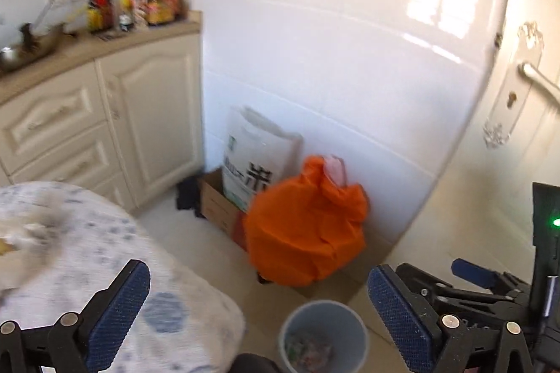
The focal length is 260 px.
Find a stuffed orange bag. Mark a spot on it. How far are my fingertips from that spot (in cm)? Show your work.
Where the fingertips would meet: at (256, 257), depth ≈ 13.1 cm
Stuffed orange bag: at (305, 228), depth ≈ 71.5 cm
Ahead = object depth - fingertip depth = 71.5 - 13.1 = 58.4 cm
Right of the fingertips ≈ 13.4 cm
Down from the fingertips ≈ 7.3 cm
Distance = sqrt(ahead^2 + right^2 + down^2) = sqrt(58.4^2 + 13.4^2 + 7.3^2) = 60.4 cm
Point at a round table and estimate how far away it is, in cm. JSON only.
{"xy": [156, 337], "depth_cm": 18.1}
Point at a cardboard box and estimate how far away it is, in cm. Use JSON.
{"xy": [219, 205], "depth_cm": 100.0}
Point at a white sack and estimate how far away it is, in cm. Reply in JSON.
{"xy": [257, 160], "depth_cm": 81.1}
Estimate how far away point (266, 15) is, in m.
0.639
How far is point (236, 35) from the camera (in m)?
0.745
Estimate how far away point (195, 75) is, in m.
0.936
